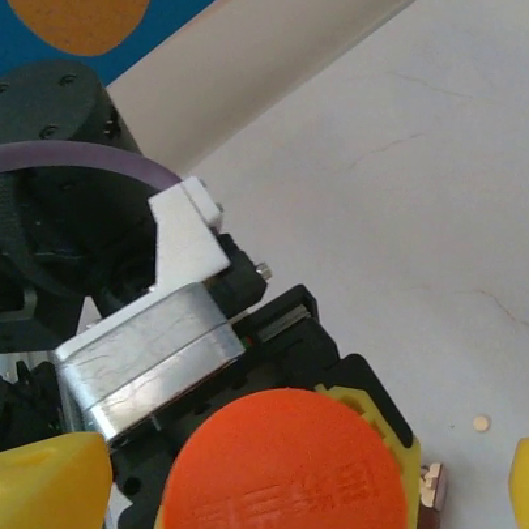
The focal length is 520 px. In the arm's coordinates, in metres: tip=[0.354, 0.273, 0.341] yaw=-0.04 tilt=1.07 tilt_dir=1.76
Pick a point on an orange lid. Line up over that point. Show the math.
Orange lid: at (284, 496)
Going straight down, the gripper lands at: (323, 466)
Error right in the image ≈ -0.007 m
Error up in the image ≈ -0.006 m
Image right, in the arm's axes = (cos(yaw), sin(yaw)) = (cos(-0.04), sin(-0.04)) = (0.999, -0.040)
Image up, in the arm's axes = (-sin(yaw), cos(yaw)) = (0.040, 0.999)
Move = error right × image right + error up × image up = -0.007 × (0.999, -0.040) + (-0.006) × (0.040, 0.999) = (-0.007, -0.006) m
Goal = tip + move = (0.354, 0.273) + (-0.007, -0.006) = (0.347, 0.267) m
Length of the move = √((-0.007)² + (-0.006)²) = 0.009 m
Lined up already (within 0.02 m)? 0.009 < 0.02, so yes
